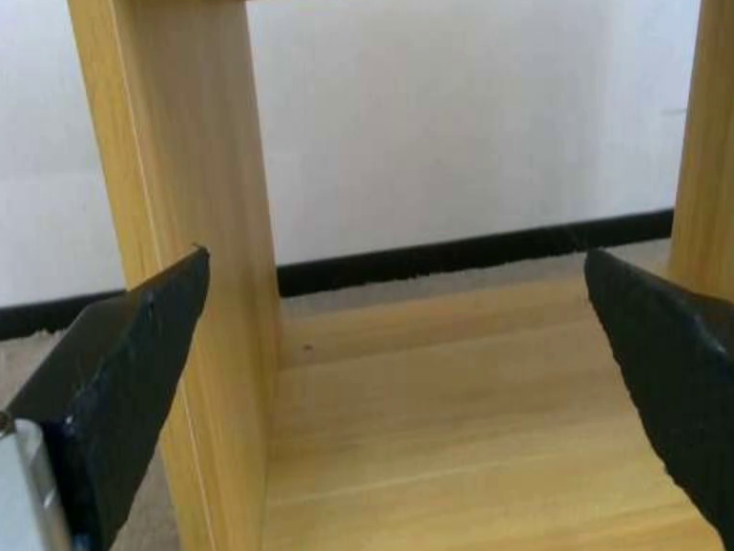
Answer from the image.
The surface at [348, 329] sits 57.2cm from the camera.
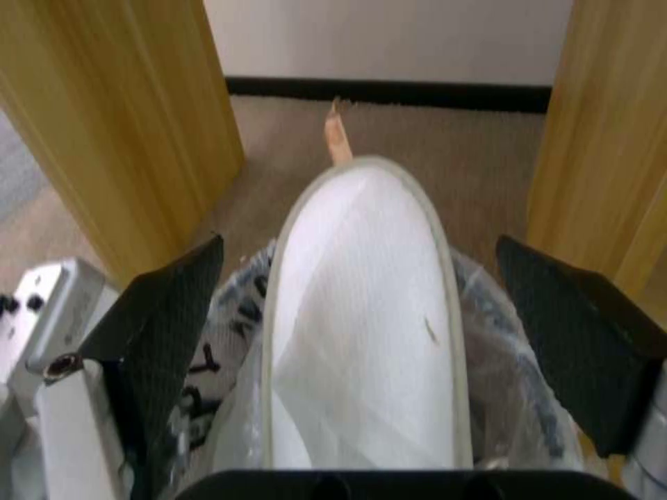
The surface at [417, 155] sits 73.6cm from the camera.
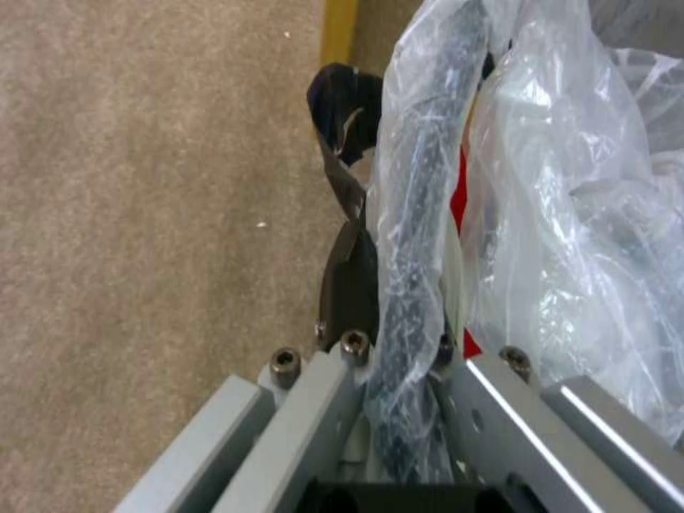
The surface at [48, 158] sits 34.8cm from the camera.
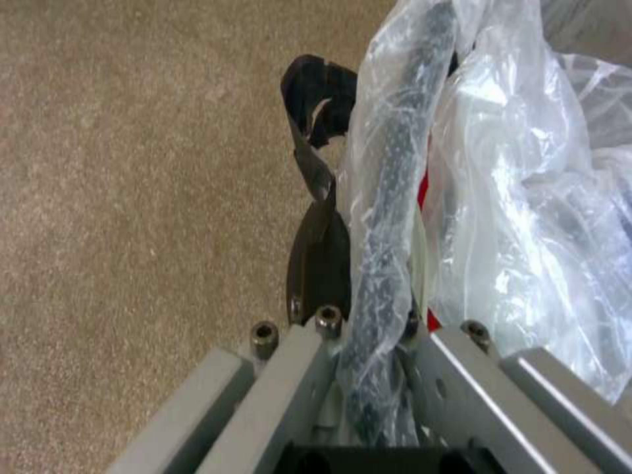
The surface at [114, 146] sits 36.8cm from the camera.
